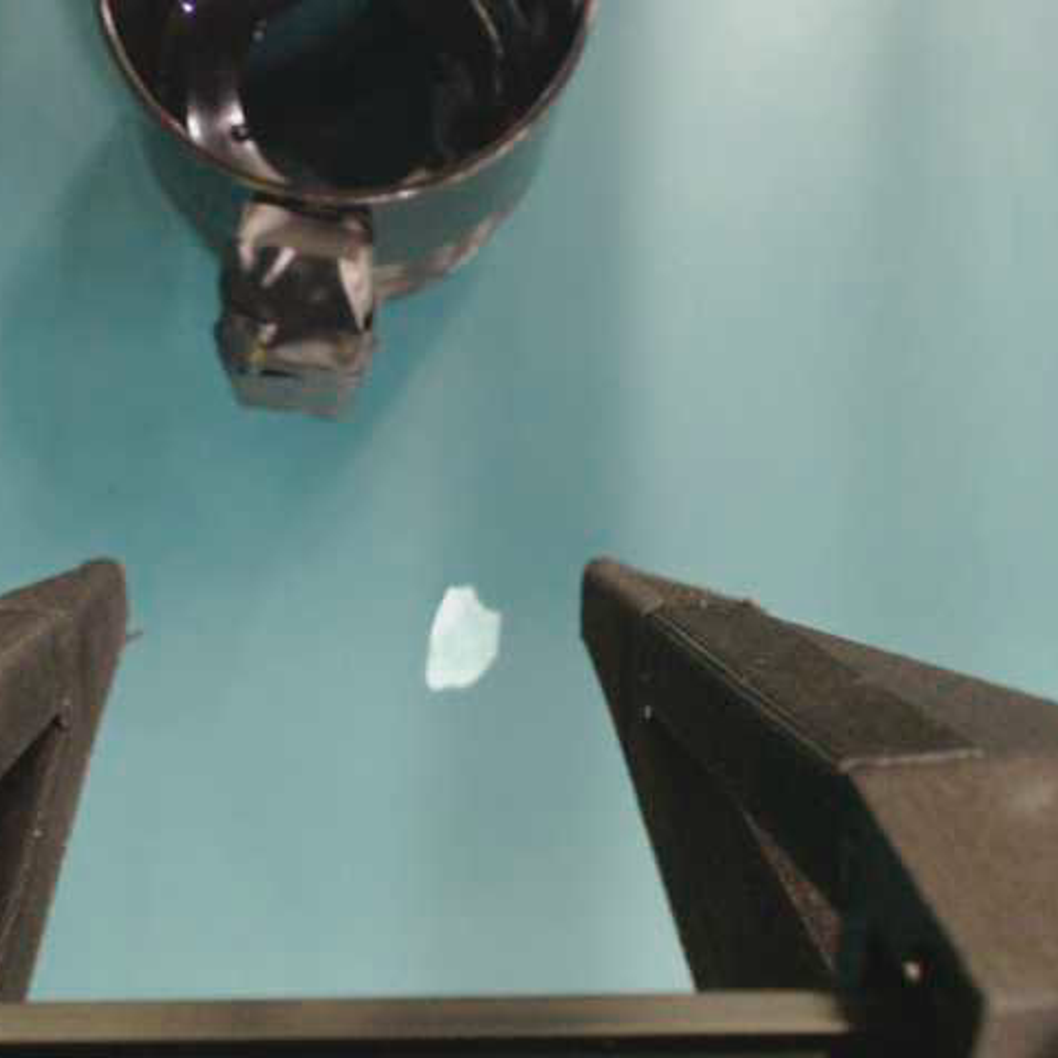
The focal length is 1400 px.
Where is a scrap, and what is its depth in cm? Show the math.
Position in the image: (463, 640)
Edge pixels: (458, 690), (469, 585)
Size in the image = √((469 − 458)² + (690 − 585)²) = 106 px
Actual size ≈ 1.9 cm
Depth = focal length × actual size ÷ size in the image = 1400 × 1.9 ÷ 106 = 25.1 cm
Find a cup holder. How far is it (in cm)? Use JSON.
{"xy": [344, 89], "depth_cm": 25.5}
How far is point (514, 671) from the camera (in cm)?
25.2
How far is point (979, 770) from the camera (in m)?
0.095
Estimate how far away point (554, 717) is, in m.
0.251
